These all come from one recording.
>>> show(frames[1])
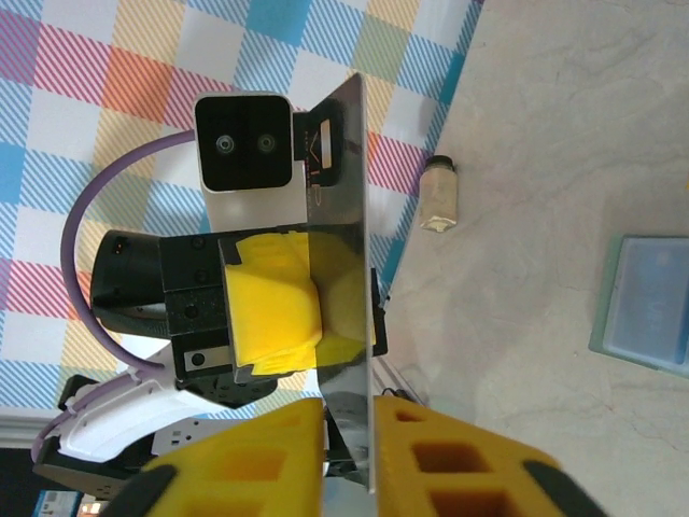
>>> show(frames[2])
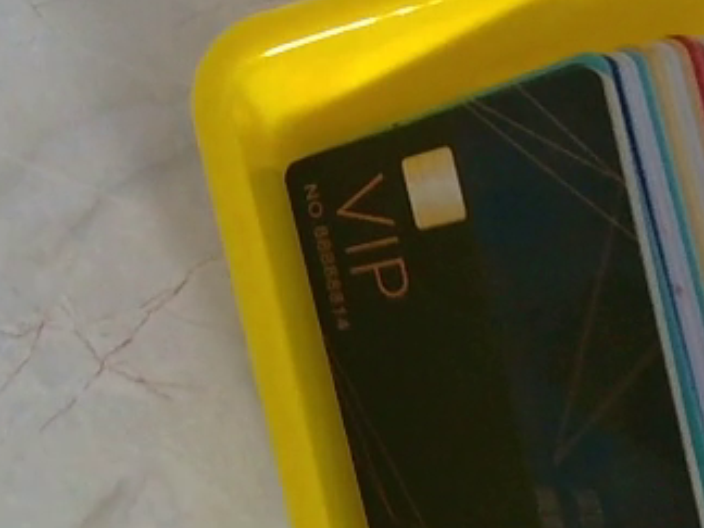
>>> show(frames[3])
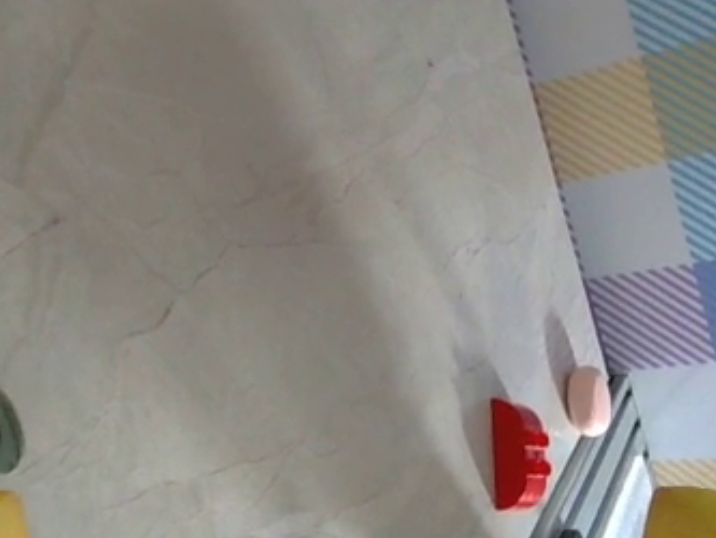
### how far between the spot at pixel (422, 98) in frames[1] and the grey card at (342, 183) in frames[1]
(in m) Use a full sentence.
A string stretched from the spot at pixel (422, 98) in frames[1] to the grey card at (342, 183) in frames[1] would measure 0.732m.

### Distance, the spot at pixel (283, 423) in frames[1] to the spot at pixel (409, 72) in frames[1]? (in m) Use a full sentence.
The distance separating the spot at pixel (283, 423) in frames[1] and the spot at pixel (409, 72) in frames[1] is roughly 0.762m.

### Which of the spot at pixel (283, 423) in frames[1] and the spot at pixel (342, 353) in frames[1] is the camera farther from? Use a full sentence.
Seen from the camera, of the spot at pixel (283, 423) in frames[1] and the spot at pixel (342, 353) in frames[1] the further one is the spot at pixel (342, 353) in frames[1].

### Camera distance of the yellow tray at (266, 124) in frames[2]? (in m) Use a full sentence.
In camera coordinates, the yellow tray at (266, 124) in frames[2] has a depth of 0.134m.

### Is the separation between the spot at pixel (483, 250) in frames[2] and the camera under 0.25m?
Yes.

